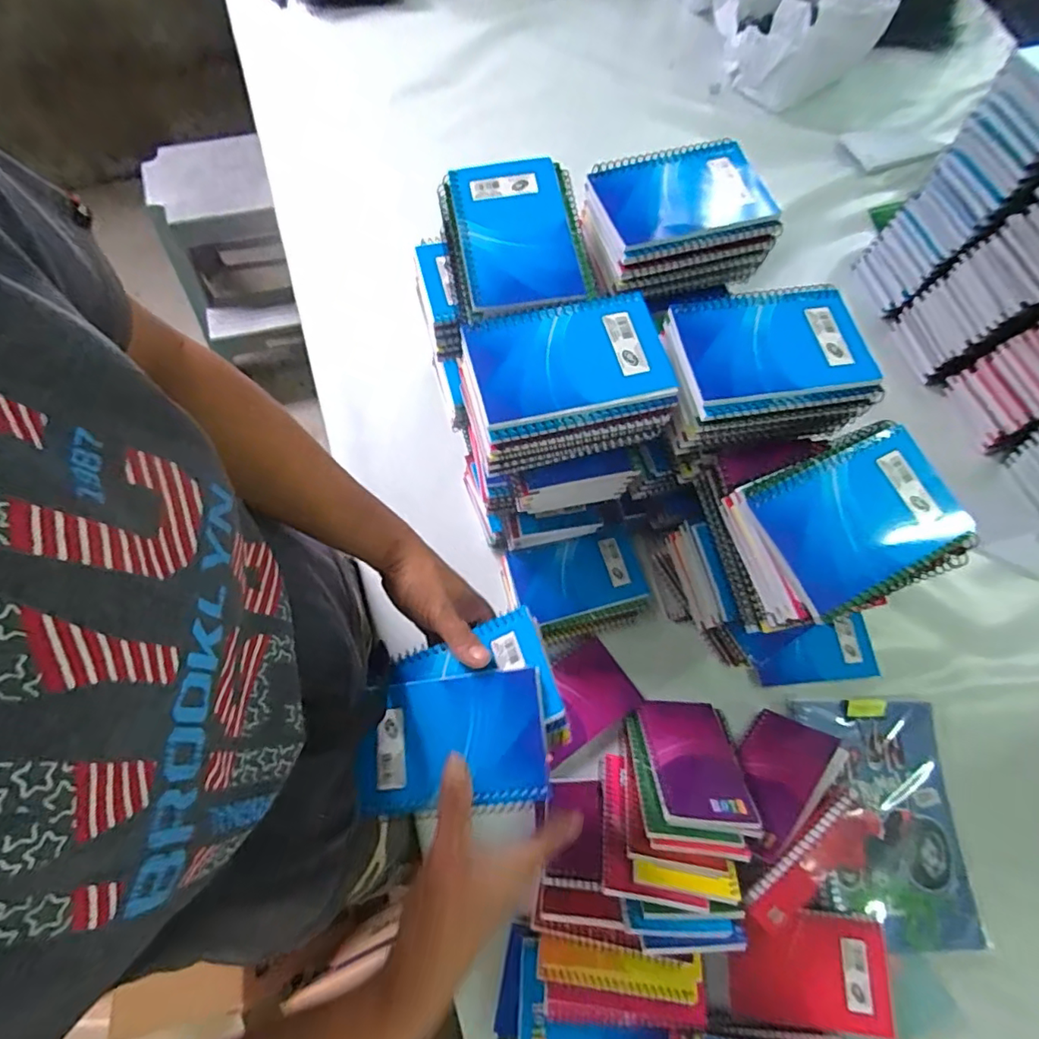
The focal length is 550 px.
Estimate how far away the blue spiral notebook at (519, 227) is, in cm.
40.4
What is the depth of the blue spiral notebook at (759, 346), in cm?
38.3
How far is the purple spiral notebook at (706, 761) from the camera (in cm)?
51.0
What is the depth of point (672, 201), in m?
0.417
